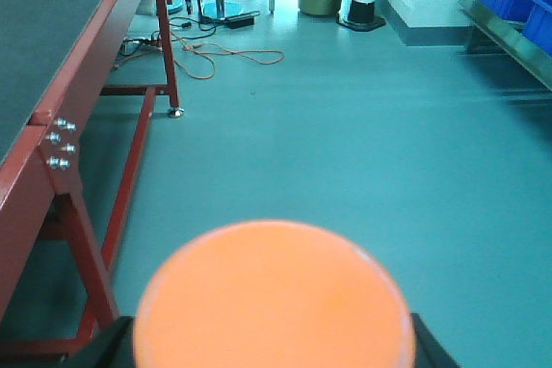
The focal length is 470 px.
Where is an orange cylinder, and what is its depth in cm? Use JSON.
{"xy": [274, 331], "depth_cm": 8.6}
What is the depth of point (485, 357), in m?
1.291
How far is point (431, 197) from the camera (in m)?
1.776
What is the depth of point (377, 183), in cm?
183.3
